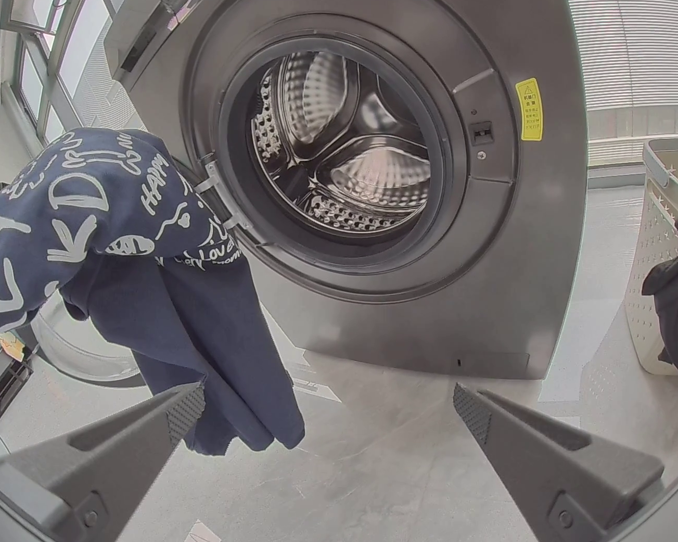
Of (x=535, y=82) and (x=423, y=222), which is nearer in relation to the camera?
(x=535, y=82)

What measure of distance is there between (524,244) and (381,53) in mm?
248

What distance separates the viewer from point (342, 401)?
1.880ft

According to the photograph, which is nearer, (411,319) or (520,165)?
(520,165)

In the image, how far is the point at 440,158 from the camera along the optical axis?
9.83 inches

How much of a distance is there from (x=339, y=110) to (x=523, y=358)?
59.0 centimetres

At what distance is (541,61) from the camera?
0.490ft

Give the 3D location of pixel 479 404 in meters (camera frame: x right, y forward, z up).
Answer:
(0.051, 0.087, -0.048)

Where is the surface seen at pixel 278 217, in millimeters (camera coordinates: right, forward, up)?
(-103, 443, 90)

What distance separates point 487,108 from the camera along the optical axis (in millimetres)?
200

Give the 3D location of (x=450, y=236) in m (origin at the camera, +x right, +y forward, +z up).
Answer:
(0.134, 0.312, 0.040)

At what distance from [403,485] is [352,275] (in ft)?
1.244

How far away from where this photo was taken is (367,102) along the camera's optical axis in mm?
479

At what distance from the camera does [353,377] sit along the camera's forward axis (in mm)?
611

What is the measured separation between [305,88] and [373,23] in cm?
39.9

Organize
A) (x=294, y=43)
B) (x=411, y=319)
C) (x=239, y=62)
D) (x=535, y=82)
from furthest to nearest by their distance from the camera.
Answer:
(x=411, y=319), (x=239, y=62), (x=294, y=43), (x=535, y=82)

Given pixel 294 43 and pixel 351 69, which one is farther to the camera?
pixel 351 69

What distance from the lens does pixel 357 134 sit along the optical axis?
0.547 meters

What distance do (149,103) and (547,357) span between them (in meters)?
0.775

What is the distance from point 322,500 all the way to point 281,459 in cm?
13.1

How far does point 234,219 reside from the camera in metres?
0.435

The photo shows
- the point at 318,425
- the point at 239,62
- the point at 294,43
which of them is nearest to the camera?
the point at 294,43

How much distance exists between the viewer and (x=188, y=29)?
0.734 feet
